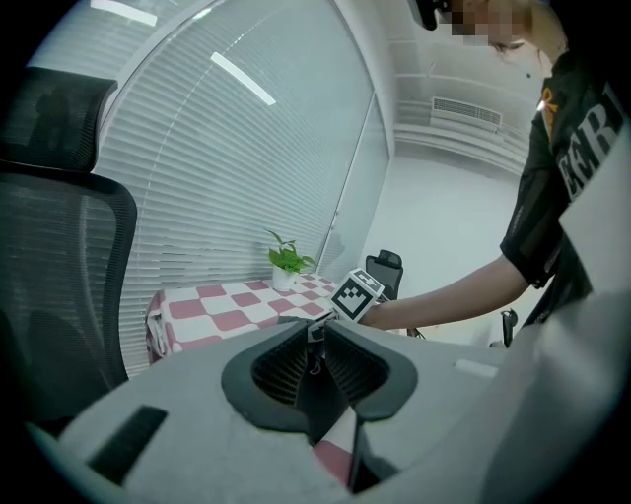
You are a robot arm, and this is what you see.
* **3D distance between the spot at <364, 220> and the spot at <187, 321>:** 66.1 in
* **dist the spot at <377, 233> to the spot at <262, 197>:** 68.4 in
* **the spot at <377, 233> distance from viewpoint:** 75.4 in
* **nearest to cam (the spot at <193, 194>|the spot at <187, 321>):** The spot at <187, 321>
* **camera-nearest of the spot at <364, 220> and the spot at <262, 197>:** The spot at <262, 197>
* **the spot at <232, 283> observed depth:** 20.7 in
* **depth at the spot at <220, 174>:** 14.5 in
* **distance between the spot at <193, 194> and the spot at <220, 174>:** 3.8 in
